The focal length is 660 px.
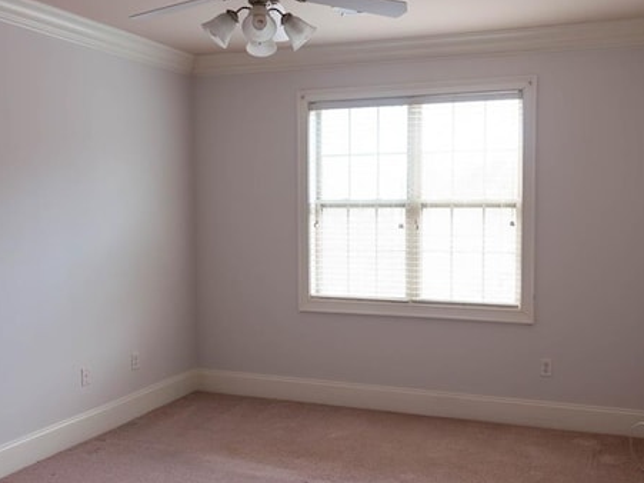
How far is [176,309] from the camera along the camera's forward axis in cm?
499

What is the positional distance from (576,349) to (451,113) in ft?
5.67

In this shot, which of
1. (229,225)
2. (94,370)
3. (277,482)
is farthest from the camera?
(229,225)

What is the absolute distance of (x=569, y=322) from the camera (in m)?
4.11

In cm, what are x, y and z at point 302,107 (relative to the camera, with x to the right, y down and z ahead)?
(-14, -96, 477)

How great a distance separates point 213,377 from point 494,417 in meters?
2.15

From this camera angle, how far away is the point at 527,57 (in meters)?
4.14

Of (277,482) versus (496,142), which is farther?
(496,142)

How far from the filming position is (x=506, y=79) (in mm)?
4198

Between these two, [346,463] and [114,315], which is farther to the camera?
[114,315]

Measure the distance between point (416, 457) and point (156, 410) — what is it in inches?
76.3

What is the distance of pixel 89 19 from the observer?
3945 mm

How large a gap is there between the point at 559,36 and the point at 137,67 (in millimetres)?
2754

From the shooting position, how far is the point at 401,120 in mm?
4514

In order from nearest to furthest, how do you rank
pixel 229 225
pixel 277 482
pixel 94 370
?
pixel 277 482
pixel 94 370
pixel 229 225

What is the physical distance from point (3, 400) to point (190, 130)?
235 centimetres

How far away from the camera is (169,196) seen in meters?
4.87

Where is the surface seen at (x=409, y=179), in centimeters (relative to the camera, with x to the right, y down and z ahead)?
(60, -43, 451)

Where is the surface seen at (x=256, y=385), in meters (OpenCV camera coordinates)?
(-0.49, 1.08, 5.01)

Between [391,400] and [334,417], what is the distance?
43 centimetres

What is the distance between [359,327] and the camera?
4705mm

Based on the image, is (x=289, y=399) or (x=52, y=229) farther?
(x=289, y=399)

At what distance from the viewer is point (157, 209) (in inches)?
187
